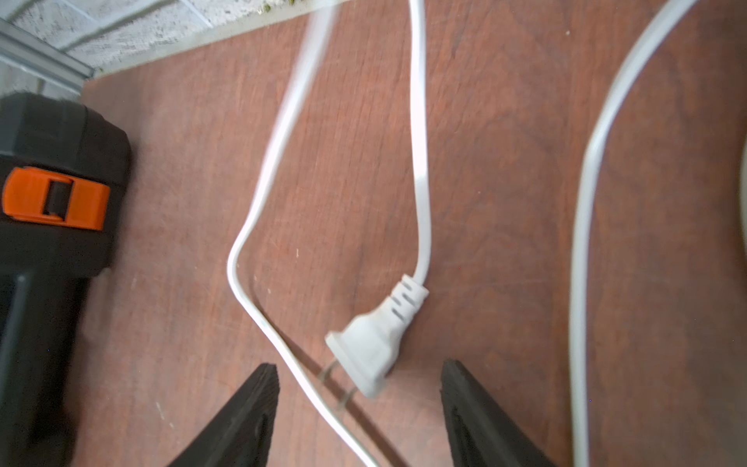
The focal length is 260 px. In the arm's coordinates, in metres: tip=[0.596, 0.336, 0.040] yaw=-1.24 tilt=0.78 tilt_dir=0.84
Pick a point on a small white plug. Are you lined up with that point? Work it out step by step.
Small white plug: pixel (364, 347)
Spot straight below the gripper: (377, 373)
Error right in the image: about -0.006 m
Error up in the image: about 0.008 m
Image right, in the arm's axes = (cos(yaw), sin(yaw)) = (cos(-1.24), sin(-1.24)) = (0.325, -0.946)
Image up, in the arm's axes = (-sin(yaw), cos(yaw)) = (0.946, 0.325)
Move = error right * image right + error up * image up = -0.006 * (0.325, -0.946) + 0.008 * (0.946, 0.325) = (0.006, 0.008) m
Target = tip + move = (0.596, 0.336) + (0.006, 0.008) = (0.602, 0.344) m
Length of the move = sqrt(0.006^2 + 0.008^2) = 0.010 m
Lined up (within 0.02 m)? 0.010 < 0.02, so yes
